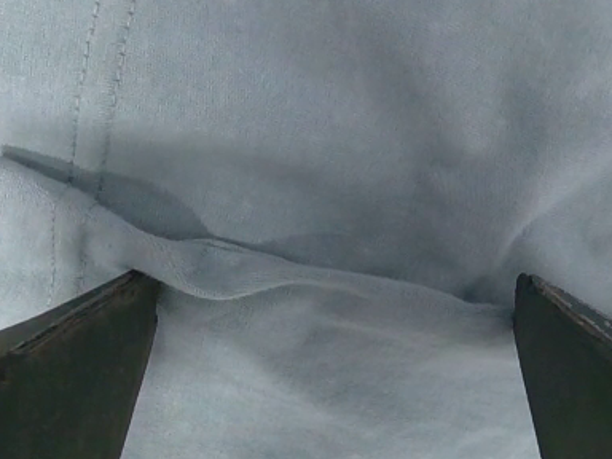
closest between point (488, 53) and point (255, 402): Point (488, 53)
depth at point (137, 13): 12.9 cm
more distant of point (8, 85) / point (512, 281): Point (512, 281)
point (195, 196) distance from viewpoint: 14.8 cm
